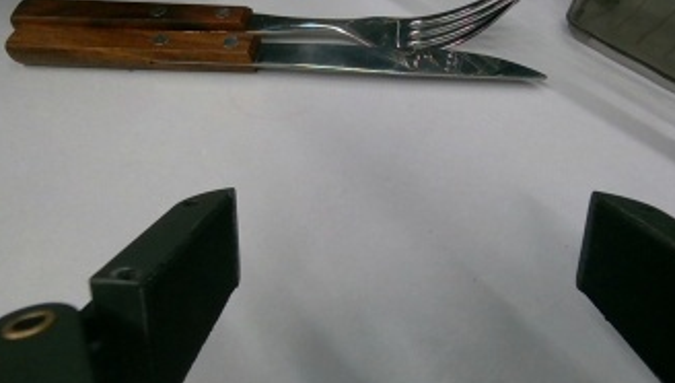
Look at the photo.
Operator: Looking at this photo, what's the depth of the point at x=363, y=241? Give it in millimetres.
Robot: Around 130 mm.
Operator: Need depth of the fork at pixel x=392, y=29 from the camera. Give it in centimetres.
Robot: Roughly 17.5 cm.
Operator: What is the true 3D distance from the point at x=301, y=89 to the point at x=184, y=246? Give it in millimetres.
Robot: It comes to 109 mm.
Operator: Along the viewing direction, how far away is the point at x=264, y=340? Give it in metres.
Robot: It's 0.116 m away.
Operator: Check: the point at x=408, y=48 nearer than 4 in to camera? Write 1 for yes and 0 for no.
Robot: 0
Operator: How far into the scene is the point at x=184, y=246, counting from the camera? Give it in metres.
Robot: Around 0.068 m.
